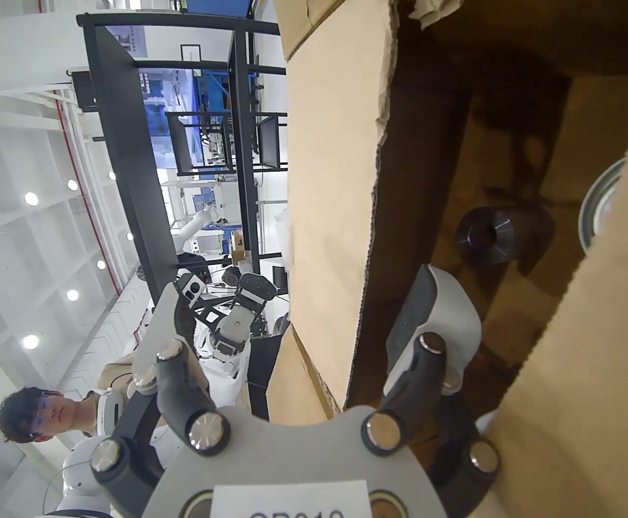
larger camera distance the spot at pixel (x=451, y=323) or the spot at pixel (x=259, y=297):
the spot at pixel (x=259, y=297)
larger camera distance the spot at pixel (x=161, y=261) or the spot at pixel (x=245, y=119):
the spot at pixel (x=161, y=261)
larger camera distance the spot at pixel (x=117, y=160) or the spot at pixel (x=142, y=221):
the spot at pixel (x=142, y=221)
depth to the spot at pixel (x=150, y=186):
78.2 cm
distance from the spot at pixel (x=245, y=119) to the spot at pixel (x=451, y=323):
70.0 cm
